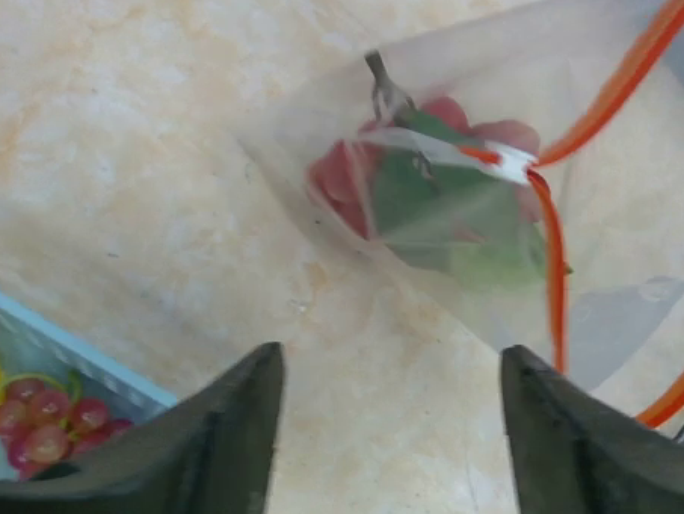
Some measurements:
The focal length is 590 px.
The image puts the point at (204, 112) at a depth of 41.4 cm.
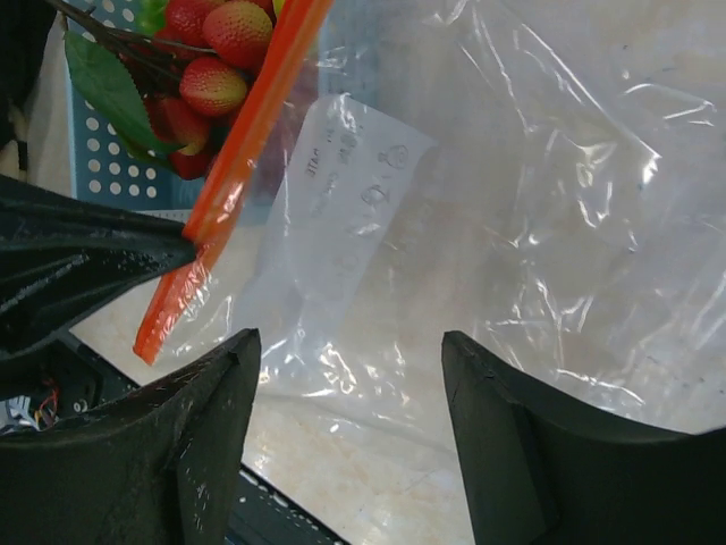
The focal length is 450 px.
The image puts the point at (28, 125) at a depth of 46.7 cm.
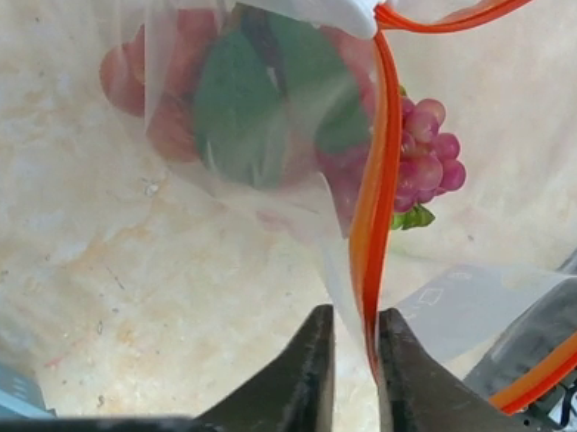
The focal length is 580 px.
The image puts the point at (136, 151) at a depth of 35.2 cm.
